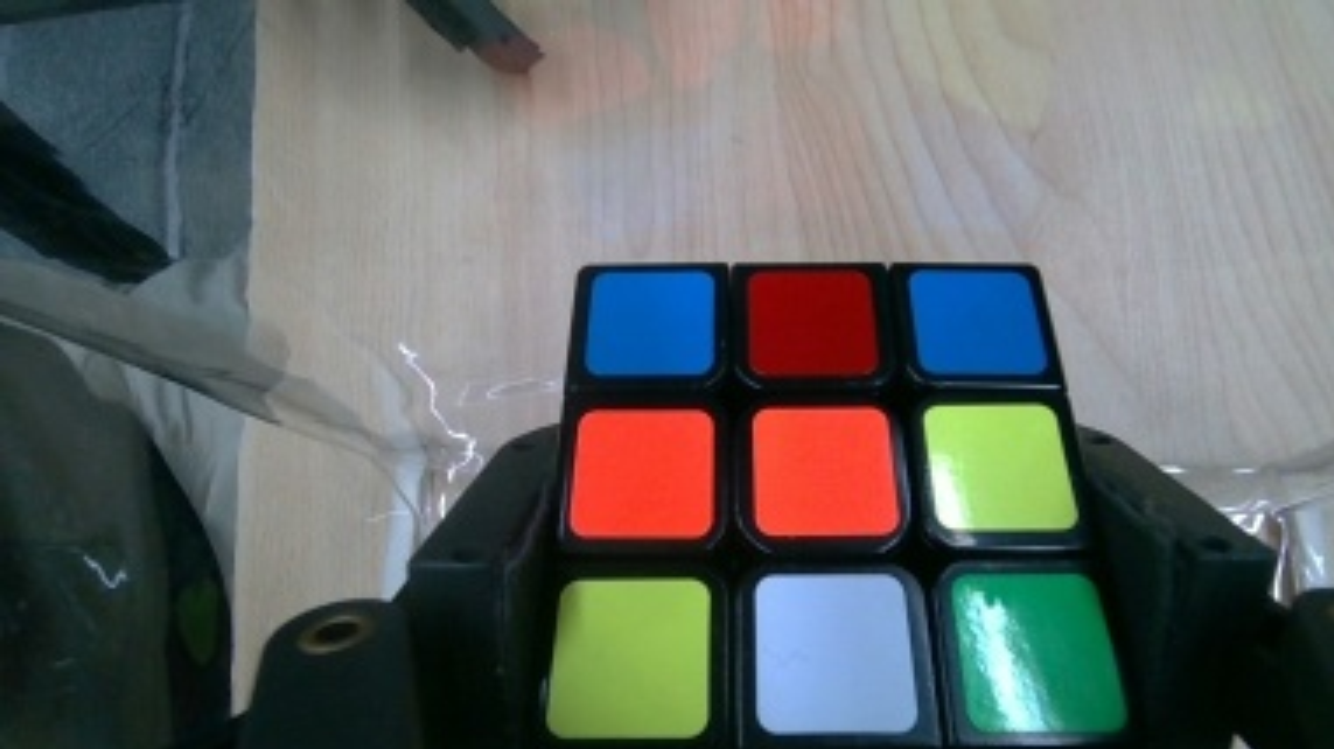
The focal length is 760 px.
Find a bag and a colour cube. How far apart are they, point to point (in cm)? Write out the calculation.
Bag: at (330, 411), depth ≈ 22.6 cm
Colour cube: at (835, 516), depth ≈ 8.1 cm
Difference across the image ≈ 13.3 cm
Depth difference = 22.6 − 8.1 = 14.5 cm
Total distance = √(difference across the image² + depth difference²) = √(13.3² + 14.5²) = 19.7 cm
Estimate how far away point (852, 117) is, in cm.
23.3
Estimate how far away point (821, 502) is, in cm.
8.2
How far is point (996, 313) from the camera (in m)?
0.093
